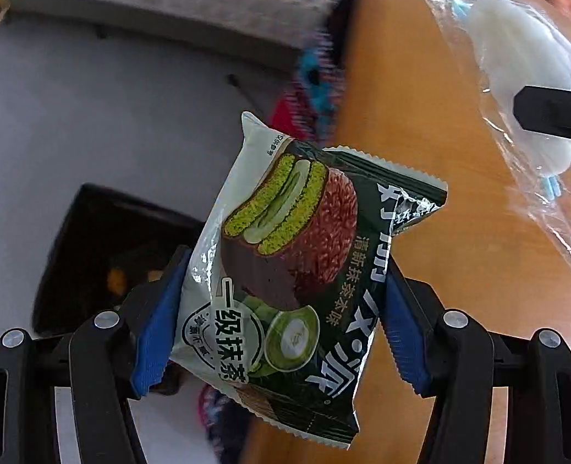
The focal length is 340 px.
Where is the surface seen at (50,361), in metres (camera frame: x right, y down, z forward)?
(-0.056, 0.034, 0.064)

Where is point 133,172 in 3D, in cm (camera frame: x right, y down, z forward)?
(-43.4, -15.8, 89.0)

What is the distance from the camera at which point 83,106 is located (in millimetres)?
924

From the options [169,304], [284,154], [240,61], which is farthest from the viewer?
[240,61]

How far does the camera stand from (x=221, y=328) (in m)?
0.099

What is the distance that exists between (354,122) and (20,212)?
1020mm

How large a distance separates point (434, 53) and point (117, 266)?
2.597 ft

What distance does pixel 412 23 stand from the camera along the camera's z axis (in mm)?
254

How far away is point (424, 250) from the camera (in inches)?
7.15

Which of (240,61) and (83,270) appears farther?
(240,61)

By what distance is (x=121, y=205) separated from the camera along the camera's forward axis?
25.27 inches

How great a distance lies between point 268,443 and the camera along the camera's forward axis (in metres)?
0.139

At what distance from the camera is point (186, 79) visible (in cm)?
100.9

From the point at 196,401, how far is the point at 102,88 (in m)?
0.997

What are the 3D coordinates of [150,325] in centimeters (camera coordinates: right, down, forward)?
(-3.3, 2.4, 7.8)

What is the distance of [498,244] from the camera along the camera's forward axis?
7.56 inches

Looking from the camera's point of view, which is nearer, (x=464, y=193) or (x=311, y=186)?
(x=311, y=186)

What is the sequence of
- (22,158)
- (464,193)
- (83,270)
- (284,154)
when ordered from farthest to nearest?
(22,158), (83,270), (464,193), (284,154)

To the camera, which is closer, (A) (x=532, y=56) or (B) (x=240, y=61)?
(A) (x=532, y=56)

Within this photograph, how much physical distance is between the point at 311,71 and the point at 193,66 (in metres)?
0.617

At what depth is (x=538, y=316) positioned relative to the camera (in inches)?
7.08

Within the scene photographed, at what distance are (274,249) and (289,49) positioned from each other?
0.811m

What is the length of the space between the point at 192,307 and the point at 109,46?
1.309 metres
